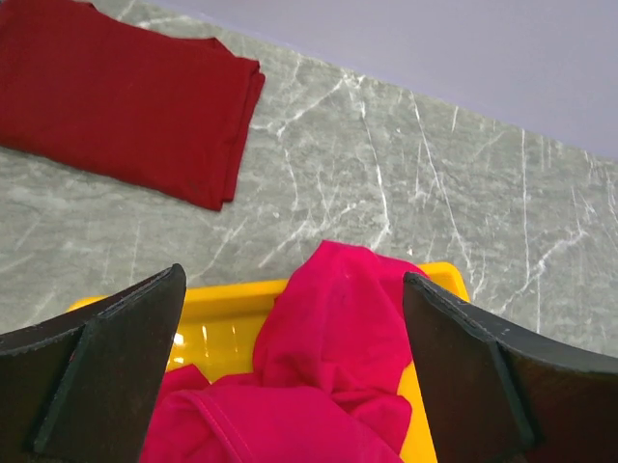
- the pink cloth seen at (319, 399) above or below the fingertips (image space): Below.
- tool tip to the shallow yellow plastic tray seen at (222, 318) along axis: 8 centimeters.
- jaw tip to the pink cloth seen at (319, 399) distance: 17 centimeters.
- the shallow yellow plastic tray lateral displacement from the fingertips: 8 centimeters left.
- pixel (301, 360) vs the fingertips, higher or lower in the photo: Lower.
